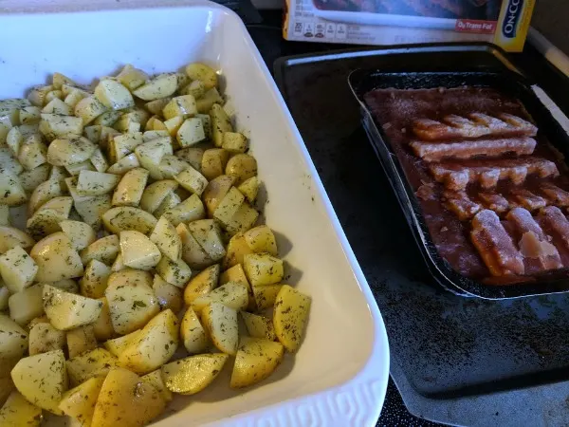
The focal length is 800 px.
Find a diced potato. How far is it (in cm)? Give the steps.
Location: (192, 372)
Opposite edges: (165, 382), (228, 358)
Apparent span = √((228 - 165)² + (382 - 358)²) = 67 px
True span ≈ 4.0 cm
Depth = focal length · true span / apparent span = 800 · 4.0 / 67 = 47.8 cm
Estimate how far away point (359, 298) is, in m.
0.464
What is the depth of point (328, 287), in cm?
49.4
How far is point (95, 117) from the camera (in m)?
0.625
